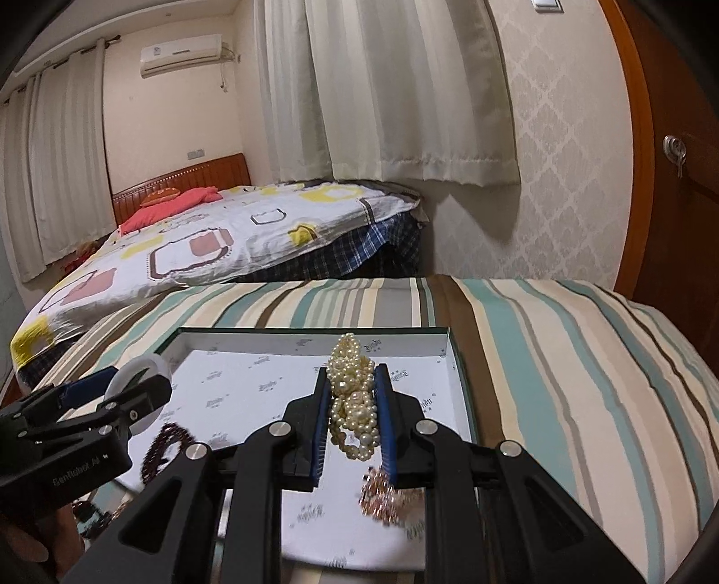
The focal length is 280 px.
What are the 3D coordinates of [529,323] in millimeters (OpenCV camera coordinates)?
(210, 36, 293)

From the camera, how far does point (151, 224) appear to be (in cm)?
157.0

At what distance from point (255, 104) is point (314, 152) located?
1.308 meters

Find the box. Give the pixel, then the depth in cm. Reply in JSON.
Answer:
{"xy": [452, 355], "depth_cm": 23.8}

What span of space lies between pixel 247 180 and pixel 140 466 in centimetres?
277.5

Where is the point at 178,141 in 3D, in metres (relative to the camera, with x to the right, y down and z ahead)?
(-1.695, -1.464, 1.929)

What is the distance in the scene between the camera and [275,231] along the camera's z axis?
0.771m

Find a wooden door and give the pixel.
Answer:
(684,170)

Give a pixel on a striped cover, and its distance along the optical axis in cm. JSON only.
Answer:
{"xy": [562, 359], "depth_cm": 23.6}

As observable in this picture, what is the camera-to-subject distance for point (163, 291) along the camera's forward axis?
1.826 feet

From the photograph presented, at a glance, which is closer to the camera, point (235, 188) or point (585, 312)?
point (585, 312)

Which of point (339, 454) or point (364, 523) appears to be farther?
point (339, 454)

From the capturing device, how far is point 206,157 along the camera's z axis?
217.3 centimetres

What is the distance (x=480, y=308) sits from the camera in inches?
12.79

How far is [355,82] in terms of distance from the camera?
808 millimetres

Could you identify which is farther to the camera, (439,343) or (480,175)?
(480,175)

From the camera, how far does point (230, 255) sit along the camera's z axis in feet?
2.232

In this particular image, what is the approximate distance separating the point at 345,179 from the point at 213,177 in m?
1.806

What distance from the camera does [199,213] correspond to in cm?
129.0

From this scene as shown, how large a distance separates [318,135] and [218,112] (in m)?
1.804
